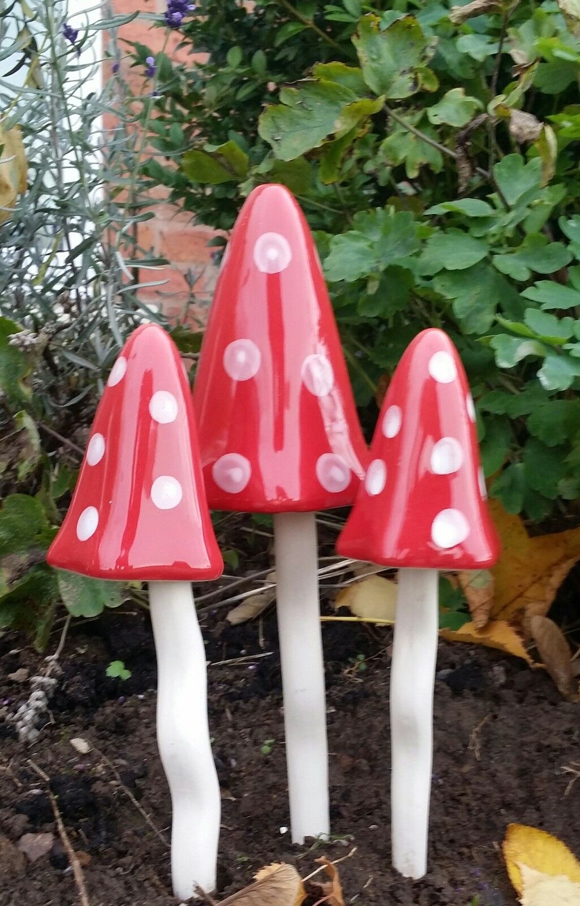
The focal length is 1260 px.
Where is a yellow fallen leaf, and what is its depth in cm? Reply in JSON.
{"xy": [490, 637], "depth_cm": 73.8}
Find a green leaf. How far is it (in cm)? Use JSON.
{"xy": [303, 117], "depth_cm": 61.5}
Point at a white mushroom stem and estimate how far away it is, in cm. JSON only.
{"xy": [301, 673], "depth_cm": 57.9}
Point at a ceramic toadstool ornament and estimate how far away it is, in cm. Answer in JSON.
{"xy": [279, 448], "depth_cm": 53.7}
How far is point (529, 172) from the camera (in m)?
0.601
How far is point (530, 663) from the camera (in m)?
0.718
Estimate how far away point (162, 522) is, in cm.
50.6
